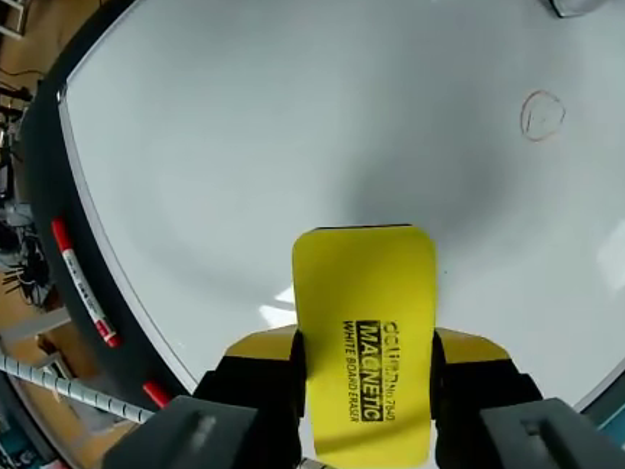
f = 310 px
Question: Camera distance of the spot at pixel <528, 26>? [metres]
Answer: 0.147 metres.

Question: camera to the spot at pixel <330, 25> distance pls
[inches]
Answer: 7.0 inches.

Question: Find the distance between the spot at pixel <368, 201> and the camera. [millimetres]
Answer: 187 millimetres.

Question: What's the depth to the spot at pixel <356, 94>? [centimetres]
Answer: 18.0 centimetres.

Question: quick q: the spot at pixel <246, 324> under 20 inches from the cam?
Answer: Yes.

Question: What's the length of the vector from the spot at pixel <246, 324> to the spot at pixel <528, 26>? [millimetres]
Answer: 312 millimetres.

